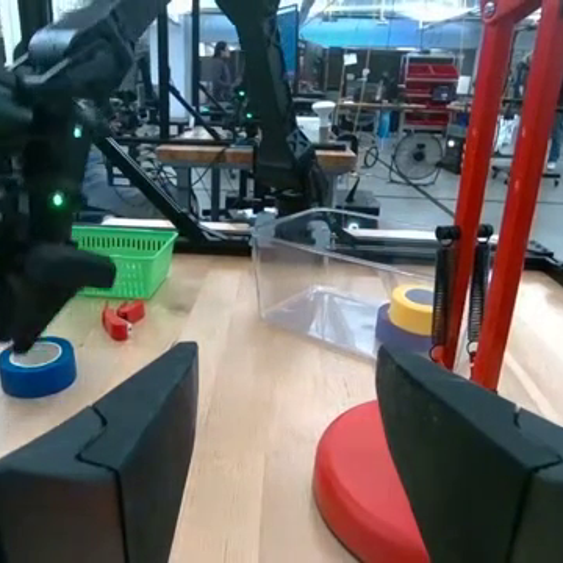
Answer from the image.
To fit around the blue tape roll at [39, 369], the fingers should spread 6 cm.
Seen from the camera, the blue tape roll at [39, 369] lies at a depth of 41 cm.
